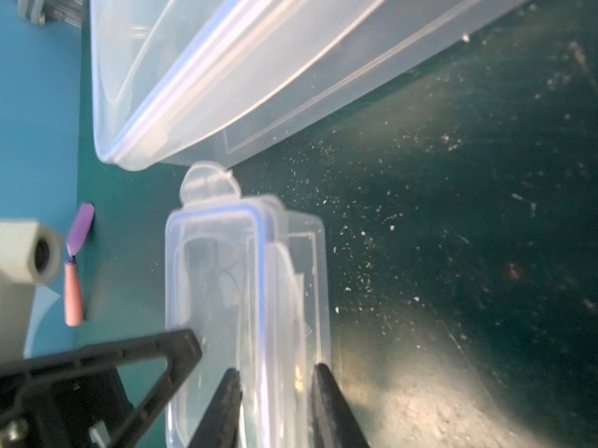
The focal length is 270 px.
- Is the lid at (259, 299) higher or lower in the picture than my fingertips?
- higher
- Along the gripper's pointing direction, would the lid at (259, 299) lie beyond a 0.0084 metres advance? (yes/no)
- yes
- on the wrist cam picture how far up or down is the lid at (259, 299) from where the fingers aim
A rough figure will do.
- 0.02 metres up
